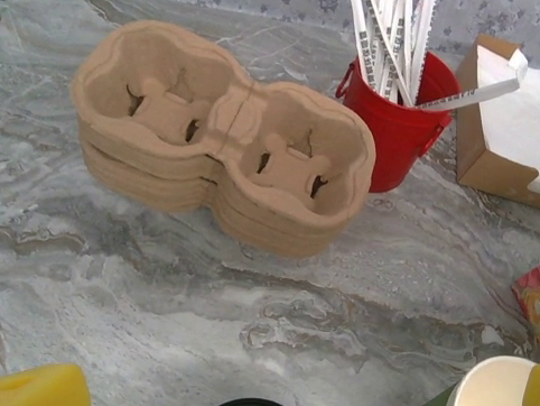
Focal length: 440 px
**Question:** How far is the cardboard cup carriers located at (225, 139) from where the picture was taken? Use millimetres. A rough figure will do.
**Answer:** 309

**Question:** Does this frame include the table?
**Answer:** yes

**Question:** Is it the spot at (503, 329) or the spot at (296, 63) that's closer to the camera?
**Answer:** spot at (503, 329)

